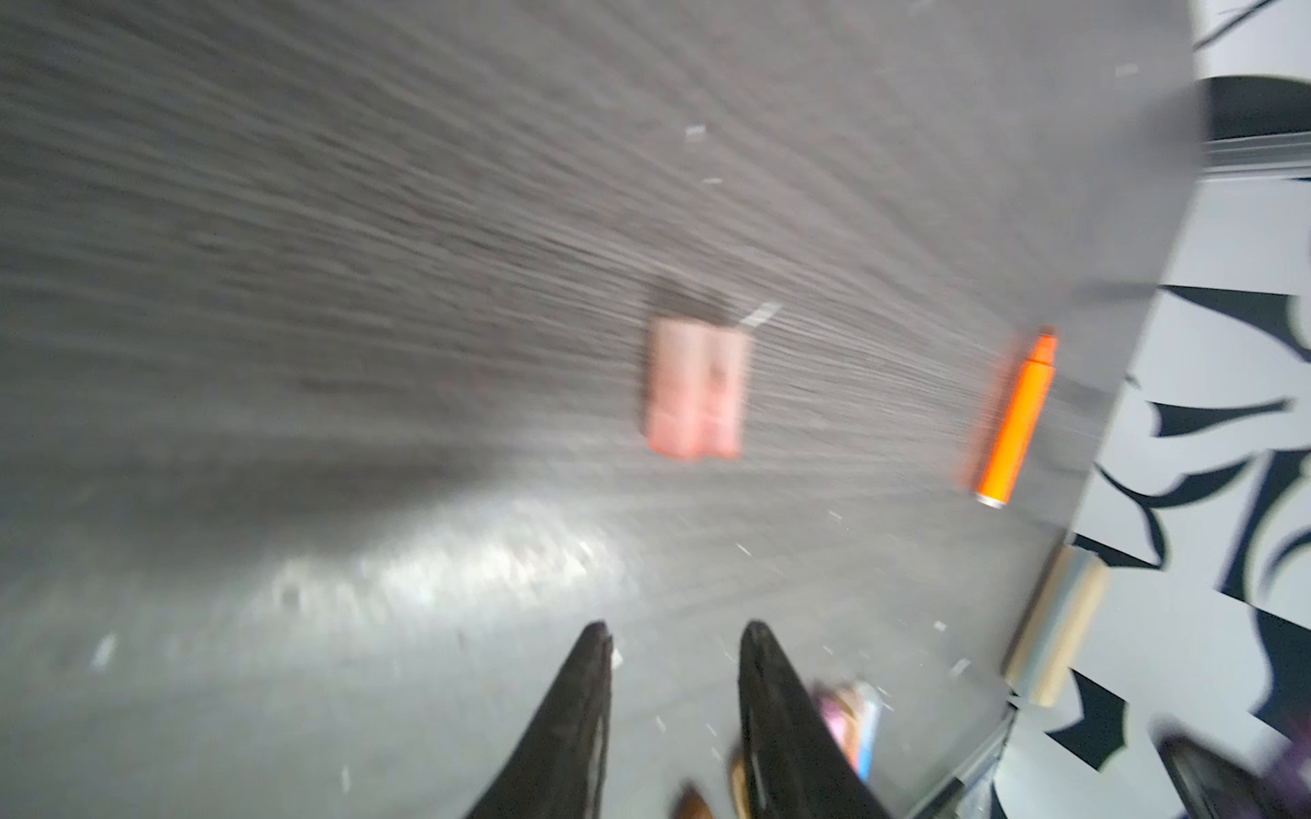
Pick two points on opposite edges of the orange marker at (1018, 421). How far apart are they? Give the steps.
Actual span ≈ 12.5 cm
Edge pixels: (988, 505), (1052, 329)
Apparent span = sqrt((1052 - 988)^2 + (505 - 329)^2) = 187 px
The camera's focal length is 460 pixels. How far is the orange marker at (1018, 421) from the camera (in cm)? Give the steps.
Distance = focal length * actual span / apparent span = 460 * 12.5 / 187 = 30.7 cm
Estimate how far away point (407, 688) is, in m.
0.114
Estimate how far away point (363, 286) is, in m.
0.089
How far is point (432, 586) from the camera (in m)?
0.111
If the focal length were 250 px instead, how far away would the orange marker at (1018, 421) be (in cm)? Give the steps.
Distance = focal length * actual span / apparent span = 250 * 12.5 / 187 = 16.7 cm
